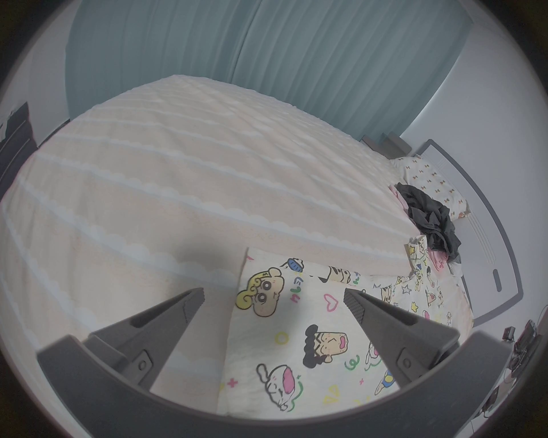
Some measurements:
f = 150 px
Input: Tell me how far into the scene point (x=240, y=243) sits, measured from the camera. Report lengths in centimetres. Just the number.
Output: 15.6
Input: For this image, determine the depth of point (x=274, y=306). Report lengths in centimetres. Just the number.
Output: 12.6
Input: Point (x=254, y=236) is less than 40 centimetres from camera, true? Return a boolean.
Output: true
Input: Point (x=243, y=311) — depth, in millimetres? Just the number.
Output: 113
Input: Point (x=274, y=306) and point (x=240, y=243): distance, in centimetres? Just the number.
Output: 7.3
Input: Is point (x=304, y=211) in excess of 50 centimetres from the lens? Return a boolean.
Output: false
